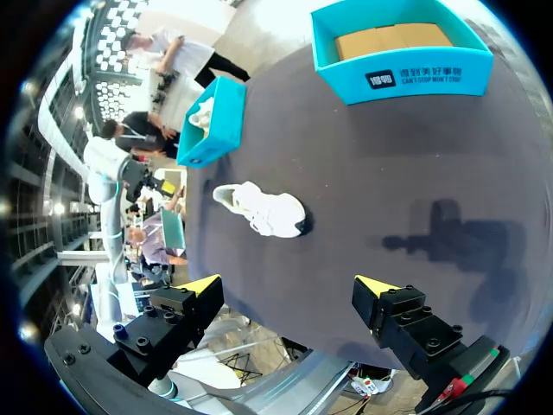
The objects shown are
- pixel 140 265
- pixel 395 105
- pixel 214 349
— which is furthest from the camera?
pixel 140 265

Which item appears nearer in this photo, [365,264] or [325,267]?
[365,264]

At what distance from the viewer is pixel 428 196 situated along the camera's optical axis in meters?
0.269

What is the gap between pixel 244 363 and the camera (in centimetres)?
195.2

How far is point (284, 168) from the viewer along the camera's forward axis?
1.614ft

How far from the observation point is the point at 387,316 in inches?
2.68

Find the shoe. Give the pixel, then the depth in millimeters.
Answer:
[263,208], 418 millimeters

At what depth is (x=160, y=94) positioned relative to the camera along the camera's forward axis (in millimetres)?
5386

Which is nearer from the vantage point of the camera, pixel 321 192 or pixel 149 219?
pixel 321 192

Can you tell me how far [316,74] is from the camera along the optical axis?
42.0cm

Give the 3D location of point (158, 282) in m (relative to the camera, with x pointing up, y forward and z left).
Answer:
(-1.903, 3.760, 3.547)

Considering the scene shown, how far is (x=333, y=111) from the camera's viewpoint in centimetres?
39.4

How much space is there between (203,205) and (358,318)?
0.792 meters

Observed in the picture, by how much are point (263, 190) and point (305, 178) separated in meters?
0.151

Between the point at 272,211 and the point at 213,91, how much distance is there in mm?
644

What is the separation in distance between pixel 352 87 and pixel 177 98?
6.429m

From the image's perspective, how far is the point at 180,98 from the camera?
13.318ft

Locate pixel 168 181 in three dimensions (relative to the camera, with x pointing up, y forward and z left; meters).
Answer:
(0.419, 2.024, 1.597)
